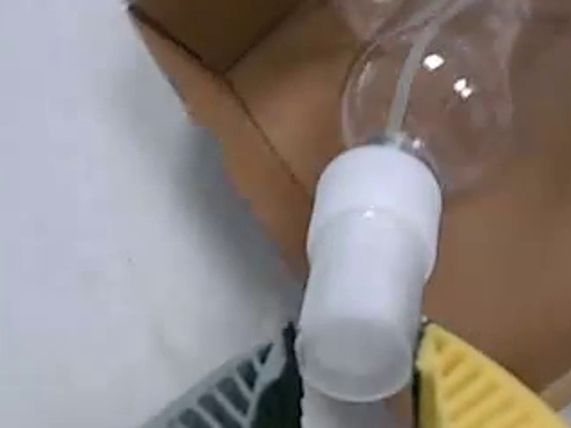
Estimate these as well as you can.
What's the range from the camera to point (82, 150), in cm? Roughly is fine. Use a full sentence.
Seen from the camera, point (82, 150) lies at a depth of 25 cm.
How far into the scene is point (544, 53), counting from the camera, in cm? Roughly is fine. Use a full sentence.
Point (544, 53) lies at roughly 21 cm from the camera.
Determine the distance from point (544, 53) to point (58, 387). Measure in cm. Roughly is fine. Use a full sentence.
Point (544, 53) and point (58, 387) are 17 cm apart.
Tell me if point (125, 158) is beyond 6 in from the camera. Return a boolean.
true
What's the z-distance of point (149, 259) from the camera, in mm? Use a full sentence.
The estimated depth of point (149, 259) from the camera is 243 mm.
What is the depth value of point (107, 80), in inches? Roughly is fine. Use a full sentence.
Relative to the camera, point (107, 80) sits at a depth of 10 in.
